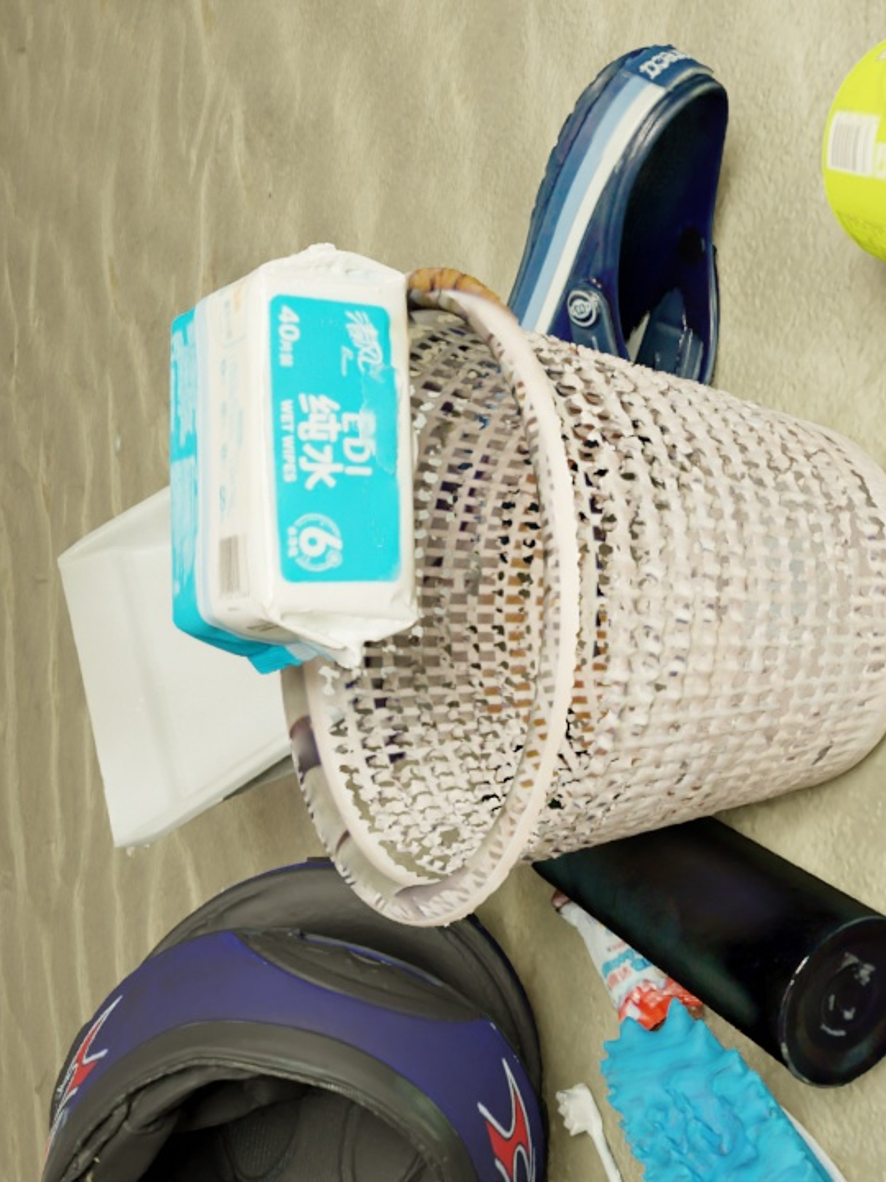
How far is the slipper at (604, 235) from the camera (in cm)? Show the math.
Opposite edges: (650, 45), (653, 370)
True span parallel to the image plane ≈ 14.5 cm
Apparent span = √((653 − 650)² + (370 − 45)²) = 325 px
Focal length ≈ 1510 px
Depth = focal length × true span ÷ apparent span = 1510 × 14.5 ÷ 325 = 67.4 cm
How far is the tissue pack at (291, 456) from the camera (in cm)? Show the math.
Opposite edges: (288, 255), (299, 663)
True span parallel to the image plane ≈ 13.8 cm
Apparent span = √((299 − 288)² + (663 − 255)²) = 408 px
Depth = focal length × true span ÷ apparent span = 1510 × 13.8 ÷ 408 = 51.1 cm
